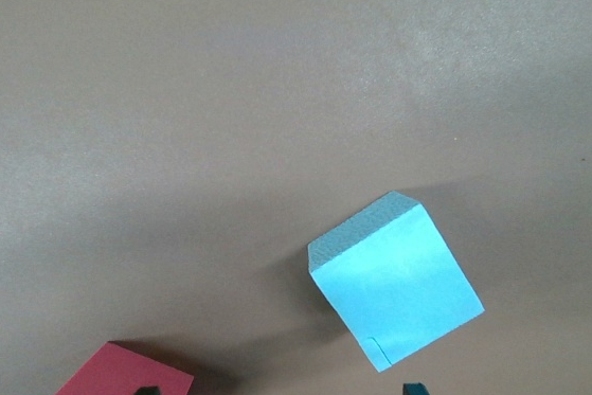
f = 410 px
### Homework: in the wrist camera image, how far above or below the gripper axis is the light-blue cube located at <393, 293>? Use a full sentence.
In the end effector frame, the vertical misalignment between the approach axis and the light-blue cube located at <393, 293> is 3.3 cm up.

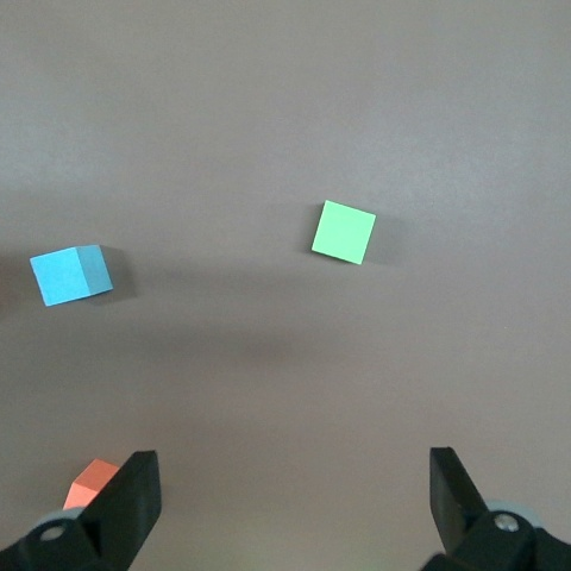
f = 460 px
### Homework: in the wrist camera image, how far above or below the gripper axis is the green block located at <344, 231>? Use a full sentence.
In the end effector frame, the vertical misalignment between the approach axis and the green block located at <344, 231> is 8.1 cm up.

